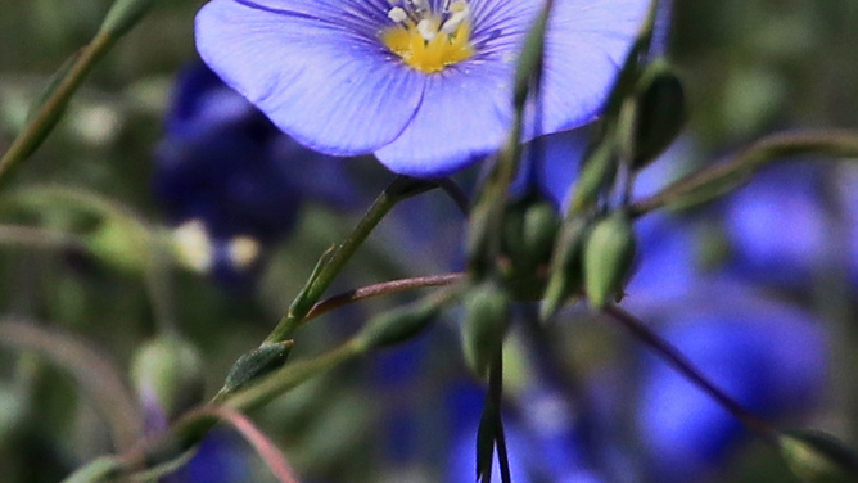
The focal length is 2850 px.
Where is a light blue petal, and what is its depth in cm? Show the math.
Position in the image: (310, 77)
Edge pixels: (197, 23), (407, 120)
Span in pixels = sqrt((407 - 197)^2 + (120 - 23)^2) = 231 px
True span: about 1.6 cm
Depth = focal length * true span / span in pixels = 2850 * 1.6 / 231 = 19.7 cm
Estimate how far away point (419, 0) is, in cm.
20.9
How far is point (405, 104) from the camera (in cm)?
18.9
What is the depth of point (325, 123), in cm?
18.6
